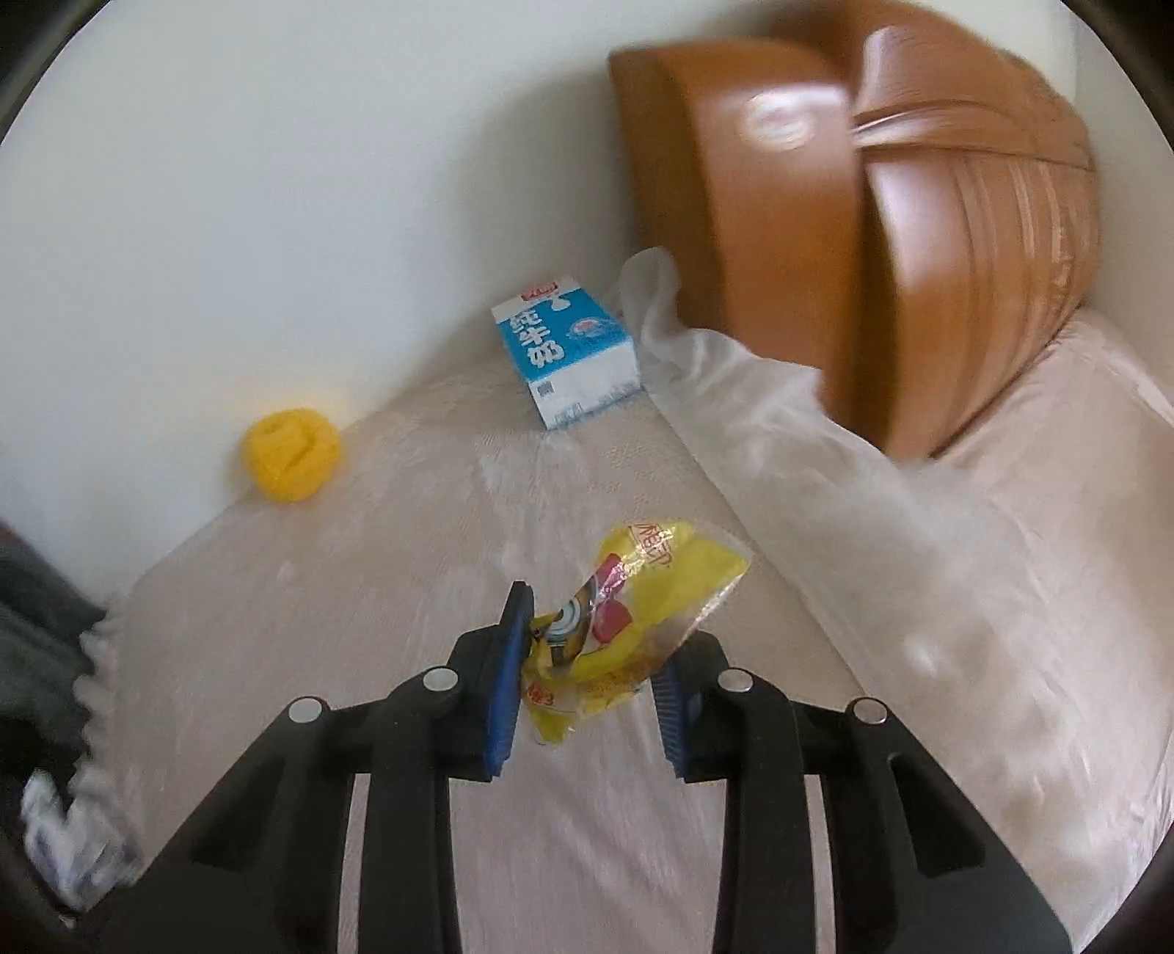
Is the width of the blue milk carton seen at (569, 353) shorter than 0.99 inches? (yes/no)
no

Would a person carrying the yellow ball over to the yellow snack wrapper have to move it toward the right or the left side of the photo?
right

Would you say the blue milk carton seen at (569, 353) is closer to the viewer than the yellow snack wrapper, or farther from the viewer?
farther

Does the yellow ball lie closer to the camera than the yellow snack wrapper, or farther from it?
farther

To reach the yellow ball, which way would the blue milk carton seen at (569, 353) need to slide across the image, right or left?
left

Direction in the image for moving the yellow snack wrapper to the yellow ball? Answer up or down.
up

